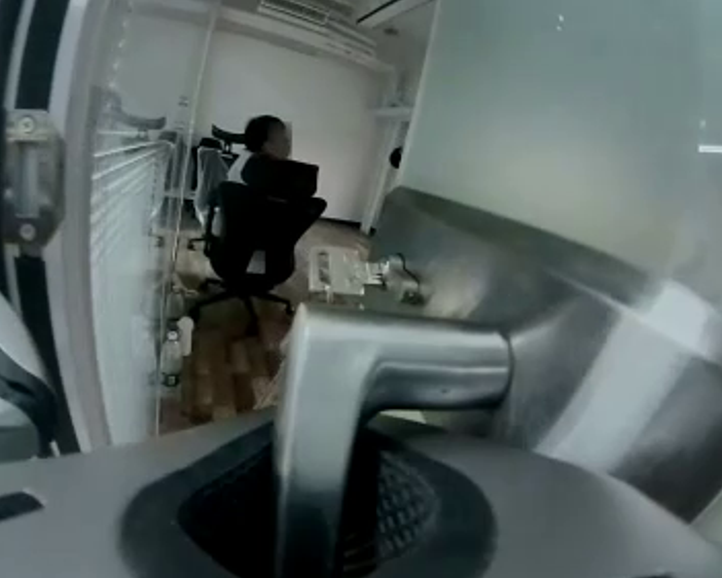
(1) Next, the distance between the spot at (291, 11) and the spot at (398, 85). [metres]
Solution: 2.16
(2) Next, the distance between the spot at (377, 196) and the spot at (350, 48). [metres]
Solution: 2.53
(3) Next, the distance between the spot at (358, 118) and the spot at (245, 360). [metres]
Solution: 4.84
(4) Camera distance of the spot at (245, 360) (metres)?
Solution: 1.58
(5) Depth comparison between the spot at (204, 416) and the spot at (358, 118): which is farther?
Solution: spot at (358, 118)
